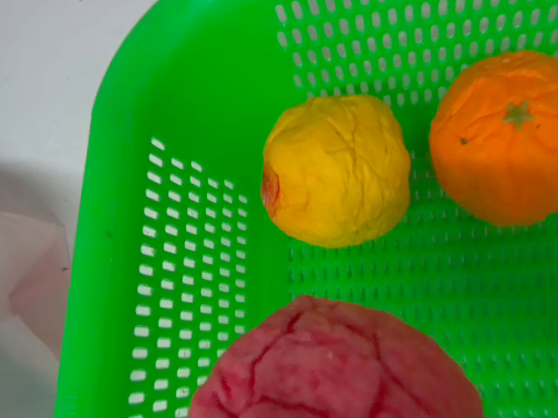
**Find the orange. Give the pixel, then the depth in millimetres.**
x=518, y=138, 160mm

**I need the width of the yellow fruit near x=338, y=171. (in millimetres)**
63mm.

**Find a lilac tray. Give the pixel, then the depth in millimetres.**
Not in the image.

